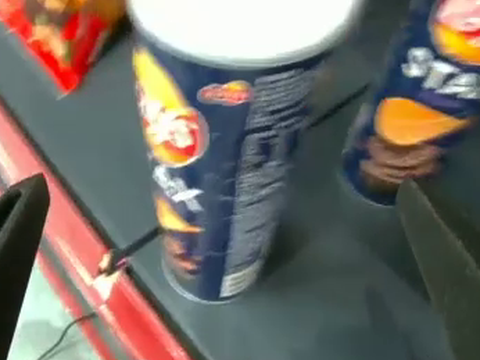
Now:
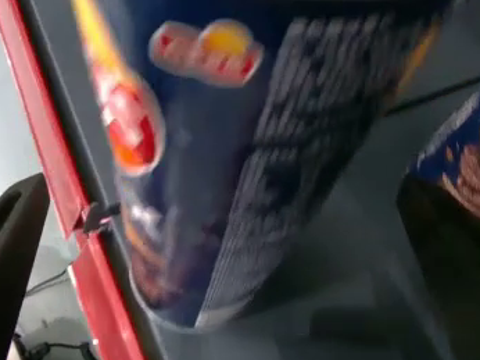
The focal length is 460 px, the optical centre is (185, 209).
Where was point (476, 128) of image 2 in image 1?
[373, 123]
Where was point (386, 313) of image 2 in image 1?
[353, 271]
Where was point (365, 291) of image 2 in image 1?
[334, 259]
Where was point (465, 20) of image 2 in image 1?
[350, 42]
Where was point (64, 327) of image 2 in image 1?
out of view
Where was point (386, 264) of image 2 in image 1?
[343, 236]
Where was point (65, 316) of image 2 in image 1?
out of view
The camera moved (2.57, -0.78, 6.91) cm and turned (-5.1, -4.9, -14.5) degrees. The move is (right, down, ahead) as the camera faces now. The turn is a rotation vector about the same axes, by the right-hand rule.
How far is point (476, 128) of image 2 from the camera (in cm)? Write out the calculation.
Same point in image 1: (373, 123)
Lens distortion: small
With the camera's turn undone = (373, 123) rotated by (5.1, 4.9, 14.5) degrees = (446, 134)
Parallax in x = 446 - 476 = -30 px
Pixels from centre = 446 - 185 = 261 px
Depth = (focal length * move right - pixels from centre * move ahead) / parallax = (460 * 2.57 - 261 * 6.91) / (-30) = (1182.2 - 1803.51) / (-30) = -621.31 / (-30) = 20.7 cm
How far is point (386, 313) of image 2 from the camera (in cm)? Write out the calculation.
Same point in image 1: (353, 271)
Lens distortion: small
With the camera's turn undone = (353, 271) rotated by (5.1, 4.9, 14.5) degrees = (380, 277)
Parallax in y = 277 - 313 = -36 px
Pixels from centre = 277 - 209 = 68 px
Depth = (focal length * move down - pixels from centre * move ahead) / parallax = (460 * (-0.78) - 68 * 6.91) / (-36) = (-358.8 - 469.88) / (-36) = -828.68 / (-36) = 23.0 cm
